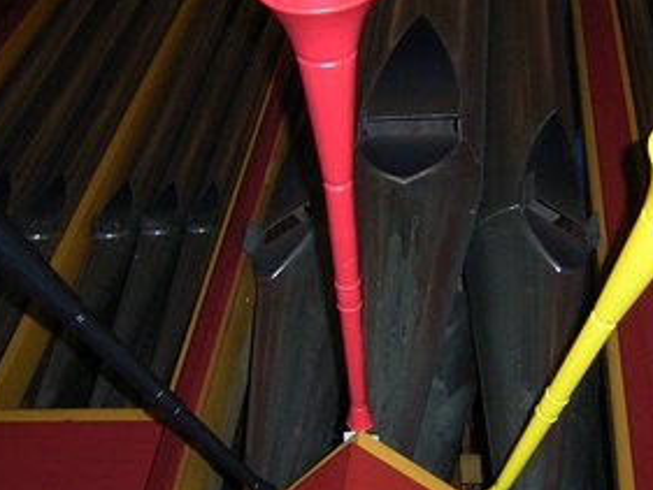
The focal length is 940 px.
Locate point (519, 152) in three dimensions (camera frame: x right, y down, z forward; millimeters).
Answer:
(463, -223, 2203)

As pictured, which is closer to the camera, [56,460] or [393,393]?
[393,393]

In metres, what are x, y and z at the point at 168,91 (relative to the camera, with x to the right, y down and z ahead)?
(-0.58, -0.57, 3.53)

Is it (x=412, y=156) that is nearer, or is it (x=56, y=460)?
(x=412, y=156)

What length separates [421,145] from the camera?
1972mm

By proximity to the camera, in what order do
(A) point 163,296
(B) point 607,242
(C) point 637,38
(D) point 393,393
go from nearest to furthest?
1. (D) point 393,393
2. (B) point 607,242
3. (A) point 163,296
4. (C) point 637,38

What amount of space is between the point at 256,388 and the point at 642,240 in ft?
3.69

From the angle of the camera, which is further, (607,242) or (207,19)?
(207,19)

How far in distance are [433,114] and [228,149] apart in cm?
134

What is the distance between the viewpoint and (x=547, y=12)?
279 centimetres

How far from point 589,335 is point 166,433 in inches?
50.8

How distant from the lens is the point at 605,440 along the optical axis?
90.4 inches

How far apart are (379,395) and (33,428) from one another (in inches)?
42.9

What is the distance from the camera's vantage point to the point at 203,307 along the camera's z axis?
8.01 feet

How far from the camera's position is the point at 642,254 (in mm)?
1115

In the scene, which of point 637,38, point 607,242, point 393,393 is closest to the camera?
point 393,393

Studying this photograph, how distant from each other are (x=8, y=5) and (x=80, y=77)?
0.60 m

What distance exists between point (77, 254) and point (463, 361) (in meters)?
1.32

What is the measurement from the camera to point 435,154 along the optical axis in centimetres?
194

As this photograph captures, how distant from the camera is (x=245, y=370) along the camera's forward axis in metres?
2.47

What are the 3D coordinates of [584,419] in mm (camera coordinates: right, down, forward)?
(622, 420, 2235)

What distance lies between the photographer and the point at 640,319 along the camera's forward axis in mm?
2276

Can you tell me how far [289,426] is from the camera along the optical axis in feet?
6.62
